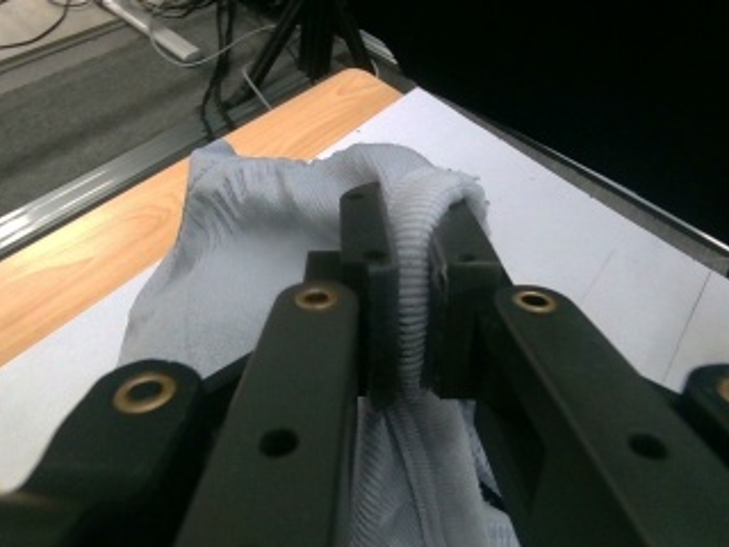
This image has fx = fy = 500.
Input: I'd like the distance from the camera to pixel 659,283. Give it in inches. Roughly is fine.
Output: 20 in.
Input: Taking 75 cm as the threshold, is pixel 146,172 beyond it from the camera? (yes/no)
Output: Yes.
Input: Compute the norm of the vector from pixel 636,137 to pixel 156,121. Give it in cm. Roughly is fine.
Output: 139 cm.
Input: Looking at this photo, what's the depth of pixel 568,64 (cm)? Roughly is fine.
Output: 132 cm.
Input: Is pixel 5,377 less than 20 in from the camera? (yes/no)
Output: Yes.
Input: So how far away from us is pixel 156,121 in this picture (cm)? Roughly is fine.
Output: 150 cm.
